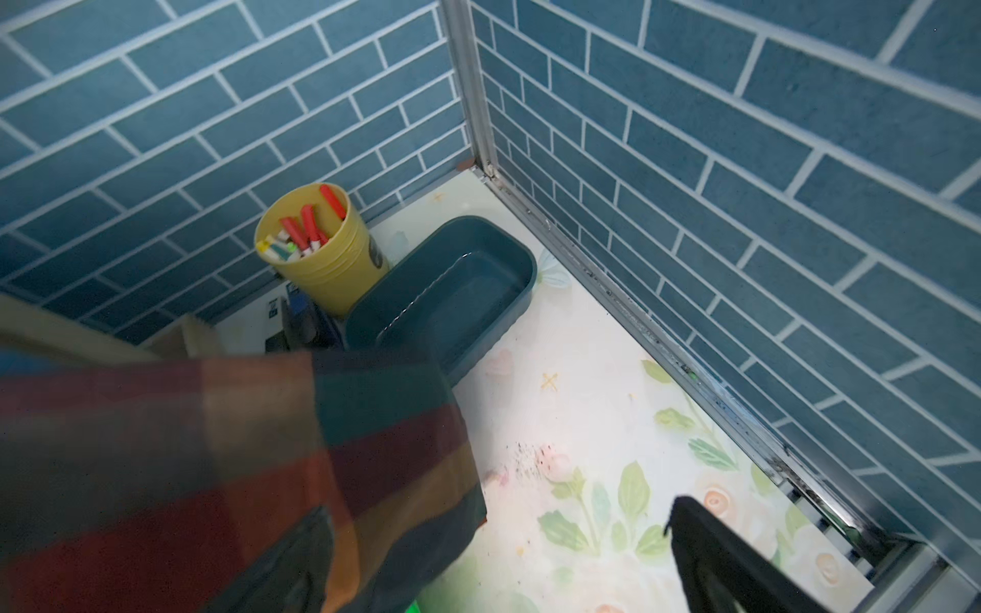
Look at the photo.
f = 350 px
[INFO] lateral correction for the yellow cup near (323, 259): left by 8 inches
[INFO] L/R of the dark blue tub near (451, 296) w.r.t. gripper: left
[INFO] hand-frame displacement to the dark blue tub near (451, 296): left by 3 inches, down by 5 inches, forward by 16 inches
